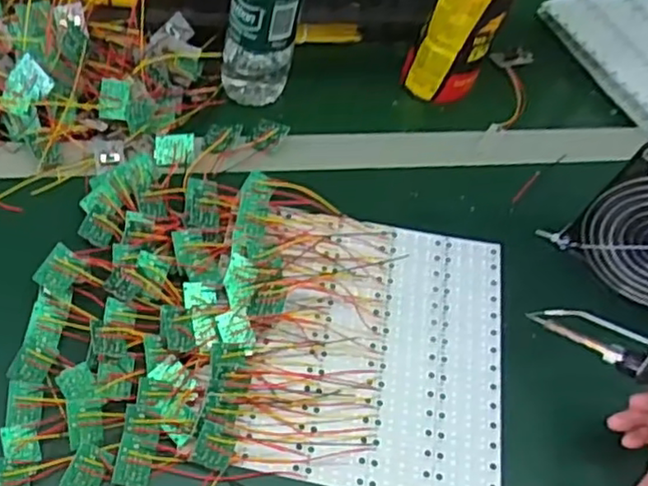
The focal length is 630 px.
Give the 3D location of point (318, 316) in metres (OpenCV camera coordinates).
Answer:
(-0.006, 0.060, 0.521)

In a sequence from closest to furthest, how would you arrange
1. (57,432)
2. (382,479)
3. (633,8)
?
(57,432) < (382,479) < (633,8)

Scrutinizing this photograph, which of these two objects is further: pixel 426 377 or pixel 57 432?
pixel 426 377

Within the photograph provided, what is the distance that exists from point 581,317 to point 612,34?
38.5 centimetres

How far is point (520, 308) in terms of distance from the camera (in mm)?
559

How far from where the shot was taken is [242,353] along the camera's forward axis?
0.475 m

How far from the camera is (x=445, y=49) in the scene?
26.76 inches

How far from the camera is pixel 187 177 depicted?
0.570 m

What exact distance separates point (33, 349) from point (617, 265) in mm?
462

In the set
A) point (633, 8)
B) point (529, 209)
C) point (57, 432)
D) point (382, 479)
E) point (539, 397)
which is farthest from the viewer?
point (633, 8)

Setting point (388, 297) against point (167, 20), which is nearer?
point (388, 297)

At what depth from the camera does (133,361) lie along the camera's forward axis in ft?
1.472

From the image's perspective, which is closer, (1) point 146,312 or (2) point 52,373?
(2) point 52,373

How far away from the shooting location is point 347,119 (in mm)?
857

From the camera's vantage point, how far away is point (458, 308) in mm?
556

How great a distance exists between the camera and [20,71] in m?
0.548

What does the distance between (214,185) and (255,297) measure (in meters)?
0.120

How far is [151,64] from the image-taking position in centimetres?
60.2

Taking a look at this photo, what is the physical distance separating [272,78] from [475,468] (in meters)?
0.409

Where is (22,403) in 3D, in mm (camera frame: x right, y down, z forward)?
(-212, 112, 408)

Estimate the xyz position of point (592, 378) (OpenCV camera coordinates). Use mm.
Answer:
(185, 102, 504)

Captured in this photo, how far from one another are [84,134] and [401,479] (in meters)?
0.402

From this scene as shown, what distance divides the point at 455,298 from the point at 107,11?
1.424 feet
